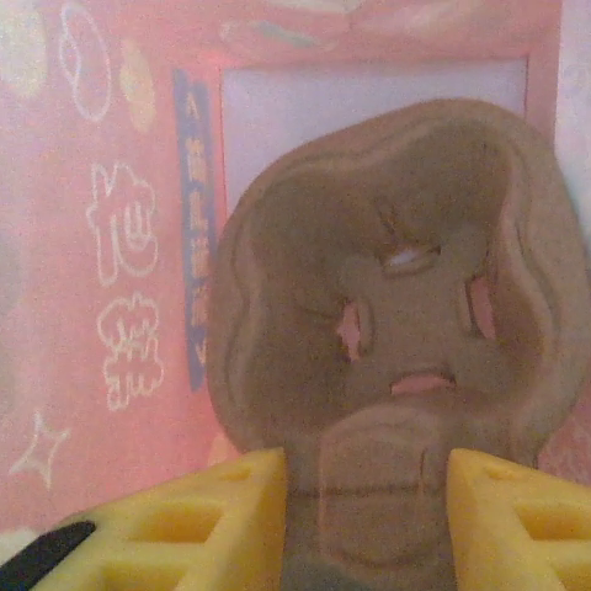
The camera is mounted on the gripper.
What is the Euclidean distance from the gripper fingertips to the pulp carrier seen at (x=387, y=320) in centimeters? No need to be exact. Answer in a sentence.
Measured at the fingertips, my distance to the pulp carrier seen at (x=387, y=320) is 7 cm.

